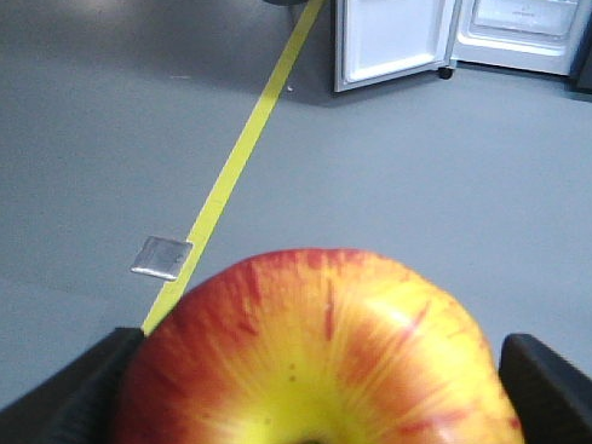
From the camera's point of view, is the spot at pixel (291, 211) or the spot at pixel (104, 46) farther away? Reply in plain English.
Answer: My answer is the spot at pixel (104, 46).
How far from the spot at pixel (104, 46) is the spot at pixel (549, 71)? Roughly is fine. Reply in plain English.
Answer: Straight line: 1.5 metres.
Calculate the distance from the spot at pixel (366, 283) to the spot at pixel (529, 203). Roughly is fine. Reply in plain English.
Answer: Best guess: 1.6 metres.
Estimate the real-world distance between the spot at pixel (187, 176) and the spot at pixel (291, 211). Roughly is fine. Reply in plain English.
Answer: ~0.3 metres
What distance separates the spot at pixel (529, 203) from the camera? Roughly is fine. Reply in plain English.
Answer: That's 1.5 metres.
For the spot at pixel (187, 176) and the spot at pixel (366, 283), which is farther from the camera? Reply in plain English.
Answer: The farther one is the spot at pixel (187, 176).
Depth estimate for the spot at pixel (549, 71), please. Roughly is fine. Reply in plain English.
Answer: 1.8 metres or so.
